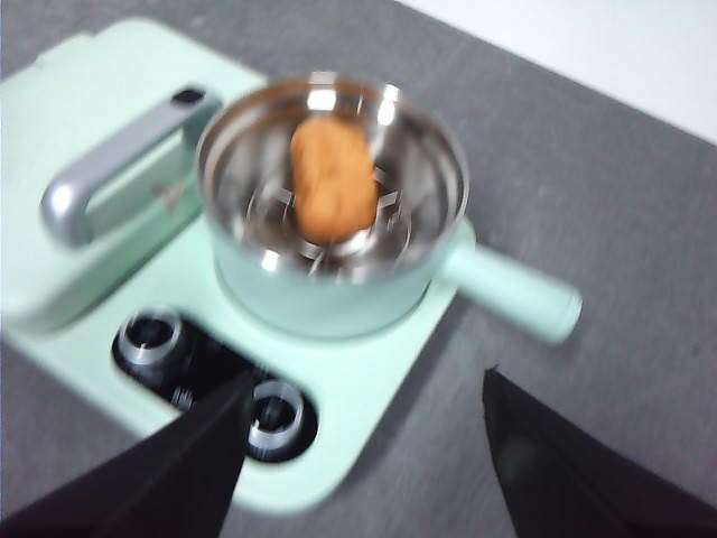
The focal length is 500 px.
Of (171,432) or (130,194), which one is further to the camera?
(130,194)

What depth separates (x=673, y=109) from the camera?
0.578 m

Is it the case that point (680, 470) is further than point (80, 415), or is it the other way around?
point (680, 470)

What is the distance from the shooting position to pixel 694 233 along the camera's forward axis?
0.493 meters

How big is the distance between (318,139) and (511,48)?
427 millimetres

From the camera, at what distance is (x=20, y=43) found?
0.511m

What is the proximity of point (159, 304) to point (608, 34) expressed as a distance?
1.783ft

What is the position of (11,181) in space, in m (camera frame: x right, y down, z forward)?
(-0.221, -0.054, 0.315)

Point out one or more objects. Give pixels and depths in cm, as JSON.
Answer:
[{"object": "mint-green small steamer", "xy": [336, 297], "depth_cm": 27.0}, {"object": "orange-brown potato", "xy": [332, 181], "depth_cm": 28.8}]

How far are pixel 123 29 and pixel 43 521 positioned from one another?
43.2 centimetres

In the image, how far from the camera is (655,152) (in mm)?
552

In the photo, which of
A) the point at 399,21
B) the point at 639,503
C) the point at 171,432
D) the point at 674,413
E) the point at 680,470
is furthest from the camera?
the point at 399,21

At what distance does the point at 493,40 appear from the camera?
62.7 cm

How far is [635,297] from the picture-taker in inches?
17.40

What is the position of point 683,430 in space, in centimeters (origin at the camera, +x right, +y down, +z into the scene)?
(23.8, 12.3, 38.1)

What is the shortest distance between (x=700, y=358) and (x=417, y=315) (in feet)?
0.838

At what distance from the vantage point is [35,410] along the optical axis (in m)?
0.329

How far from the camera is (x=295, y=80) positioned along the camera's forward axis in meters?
0.319
